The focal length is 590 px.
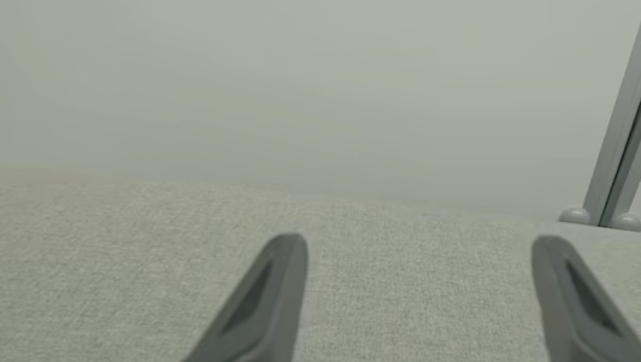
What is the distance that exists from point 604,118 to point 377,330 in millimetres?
500

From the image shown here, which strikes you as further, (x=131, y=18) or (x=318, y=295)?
(x=131, y=18)

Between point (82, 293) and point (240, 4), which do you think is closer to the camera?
point (82, 293)

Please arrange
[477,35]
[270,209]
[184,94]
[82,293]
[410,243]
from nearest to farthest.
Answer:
[82,293] < [410,243] < [270,209] < [477,35] < [184,94]

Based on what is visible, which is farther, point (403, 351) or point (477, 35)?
point (477, 35)

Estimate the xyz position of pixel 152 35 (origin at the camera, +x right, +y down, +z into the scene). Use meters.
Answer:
(-0.185, -0.164, 0.724)

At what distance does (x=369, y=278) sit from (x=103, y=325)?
13.8cm

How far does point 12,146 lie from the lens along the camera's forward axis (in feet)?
2.702

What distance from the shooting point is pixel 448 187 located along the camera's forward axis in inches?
29.02

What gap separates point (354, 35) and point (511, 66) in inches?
7.17

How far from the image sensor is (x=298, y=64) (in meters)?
0.705

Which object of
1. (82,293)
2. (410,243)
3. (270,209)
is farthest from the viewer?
(270,209)

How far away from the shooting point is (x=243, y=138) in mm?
759

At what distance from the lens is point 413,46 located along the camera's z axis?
67.0 centimetres

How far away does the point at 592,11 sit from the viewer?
615 millimetres

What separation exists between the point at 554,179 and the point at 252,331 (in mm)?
689

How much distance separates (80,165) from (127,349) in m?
0.575

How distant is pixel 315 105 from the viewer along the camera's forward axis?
0.723 metres

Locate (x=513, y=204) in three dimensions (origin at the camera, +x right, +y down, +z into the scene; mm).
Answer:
(248, 29, 728)

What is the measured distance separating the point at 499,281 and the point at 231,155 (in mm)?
489

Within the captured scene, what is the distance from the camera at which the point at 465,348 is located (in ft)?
0.938

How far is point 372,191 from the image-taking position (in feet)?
2.473

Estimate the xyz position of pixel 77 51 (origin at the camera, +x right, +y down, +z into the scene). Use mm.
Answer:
(-274, -149, 750)
